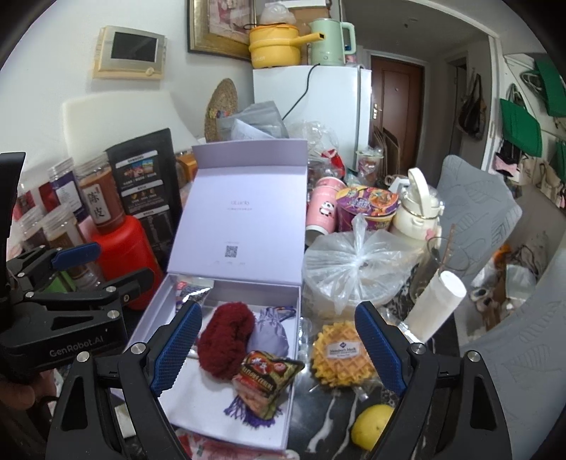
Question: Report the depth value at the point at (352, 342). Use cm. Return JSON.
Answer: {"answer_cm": 23.6}

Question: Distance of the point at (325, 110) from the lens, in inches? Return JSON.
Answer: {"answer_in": 30.1}

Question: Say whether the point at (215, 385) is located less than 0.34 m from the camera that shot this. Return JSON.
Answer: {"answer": true}

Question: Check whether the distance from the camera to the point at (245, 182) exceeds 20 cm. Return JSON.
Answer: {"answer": true}

